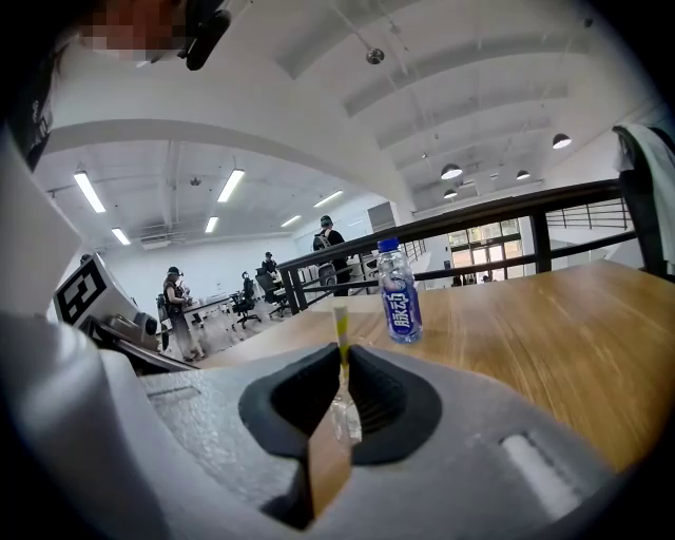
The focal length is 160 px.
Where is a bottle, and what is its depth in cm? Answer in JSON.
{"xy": [399, 290], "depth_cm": 27.5}
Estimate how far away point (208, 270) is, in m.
4.685
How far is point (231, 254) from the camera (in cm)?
532.3
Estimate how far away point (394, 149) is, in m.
3.739
